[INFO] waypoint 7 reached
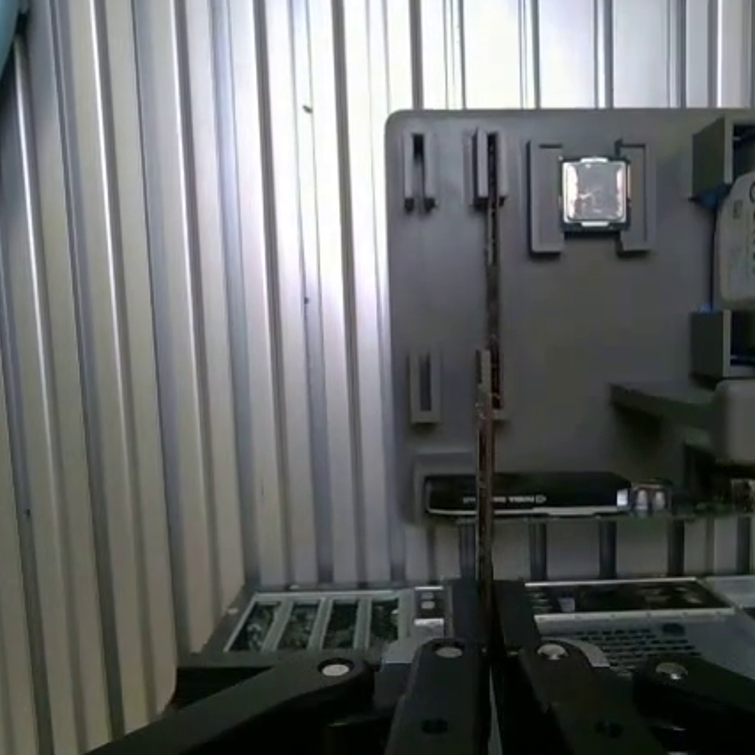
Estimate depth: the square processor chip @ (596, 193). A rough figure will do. 350 mm
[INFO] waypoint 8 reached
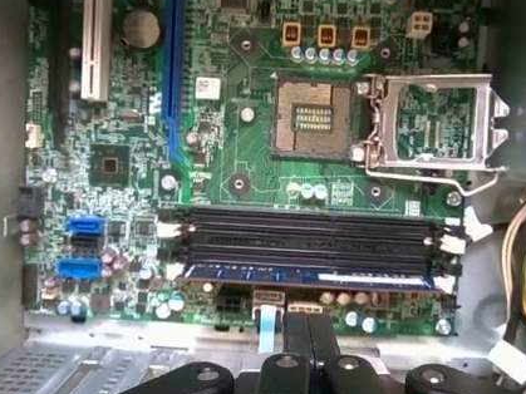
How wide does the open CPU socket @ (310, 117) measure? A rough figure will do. 41 mm
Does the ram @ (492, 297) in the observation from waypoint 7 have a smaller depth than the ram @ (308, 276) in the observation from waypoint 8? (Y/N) N
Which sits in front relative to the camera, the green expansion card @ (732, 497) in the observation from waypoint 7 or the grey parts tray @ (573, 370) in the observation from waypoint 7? The green expansion card
